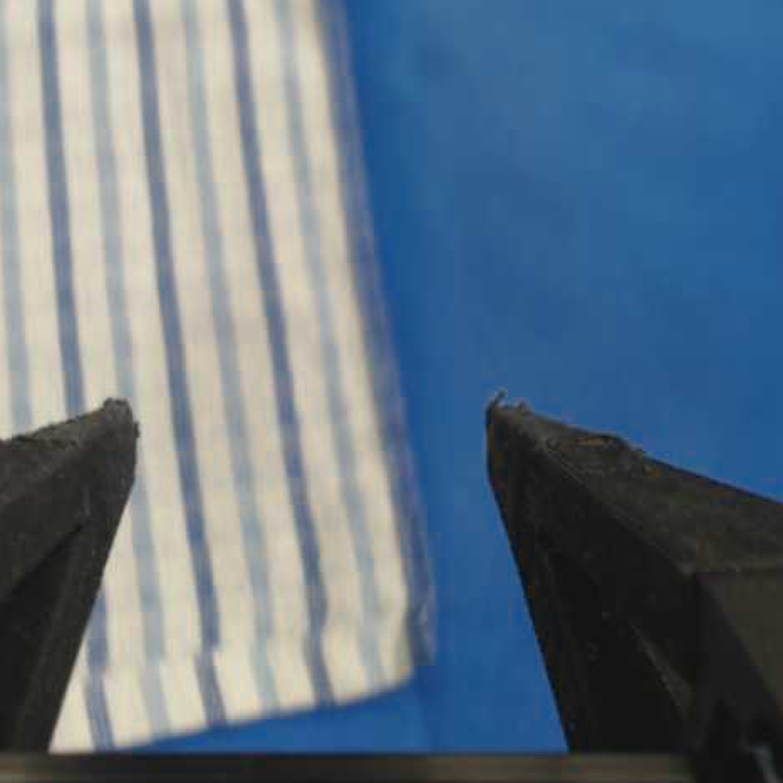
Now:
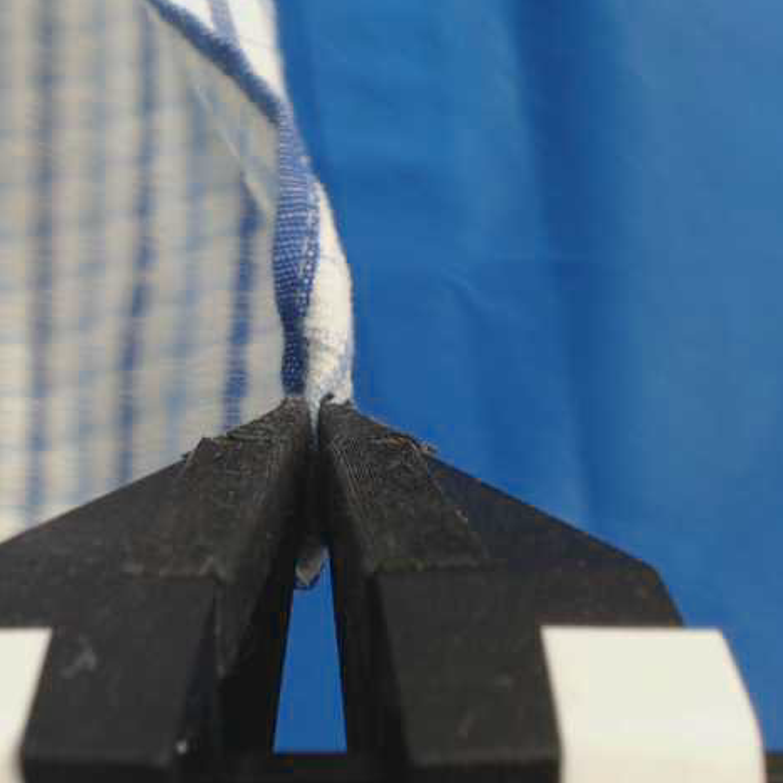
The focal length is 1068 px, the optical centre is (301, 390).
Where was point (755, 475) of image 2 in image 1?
hidden
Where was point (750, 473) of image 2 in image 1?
hidden
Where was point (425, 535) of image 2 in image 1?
on the gripper
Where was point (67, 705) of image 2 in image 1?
on the gripper
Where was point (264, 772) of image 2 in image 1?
on the gripper
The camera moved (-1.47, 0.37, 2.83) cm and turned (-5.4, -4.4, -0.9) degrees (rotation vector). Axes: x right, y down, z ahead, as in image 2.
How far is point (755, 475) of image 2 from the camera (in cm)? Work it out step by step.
Match in image 1: hidden, so can't triangulate
Estimated depth ≈ 22.7 cm
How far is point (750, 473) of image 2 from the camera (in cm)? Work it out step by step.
Match in image 1: hidden, so can't triangulate
Estimated depth ≈ 22.7 cm
